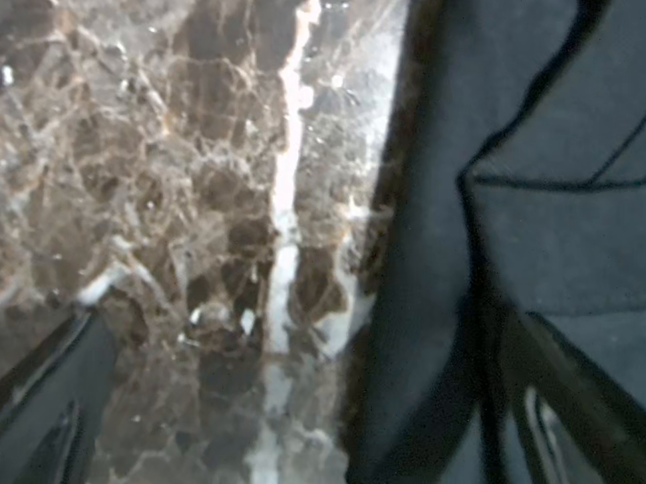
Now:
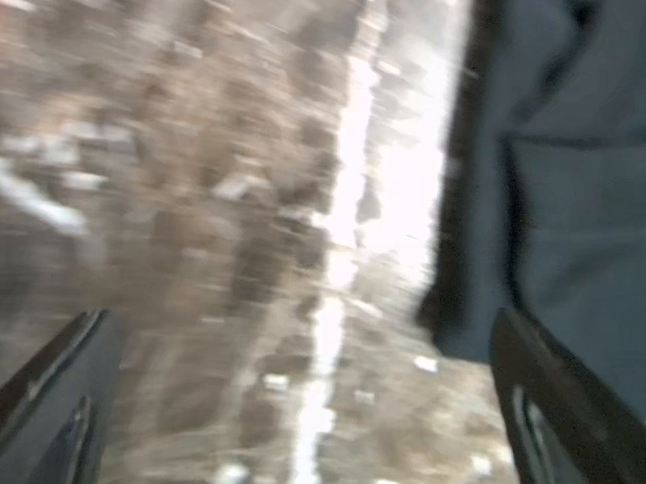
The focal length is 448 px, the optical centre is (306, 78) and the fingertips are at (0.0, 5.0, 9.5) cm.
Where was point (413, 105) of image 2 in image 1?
[376, 137]
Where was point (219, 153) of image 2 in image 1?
[67, 233]
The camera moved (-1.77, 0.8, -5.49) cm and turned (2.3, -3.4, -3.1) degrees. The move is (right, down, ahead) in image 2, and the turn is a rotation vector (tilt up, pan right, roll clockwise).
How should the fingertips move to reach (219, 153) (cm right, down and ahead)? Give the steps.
Same point in image 1: (67, 233)
Lens distortion: small
Without the rotation = (67, 233) rotated by (-2.3, 3.4, 3.1) degrees = (89, 236)
Parallax in x = 89 - 219 = -130 px
Pixels from centre = 89 - 306 = -217 px
Depth = (focal length * move right - pixels from centre * move ahead) / parallax = (448 * (-1.77) - (-217) * (-5.49)) / (-130) = (-792.96 - 1191.33) / (-130) = -1984.29 / (-130) = 15.3 cm
Right of the camera ~ -2.9 cm
Down from the camera ~ 2.4 cm
Offset = (right, down, depth) - fingertips = (-2.9, 2.4, 15.3) - (0.0, 5.0, 9.5) = (-2.9, -2.6, 5.8) cm
Between the fingers? no
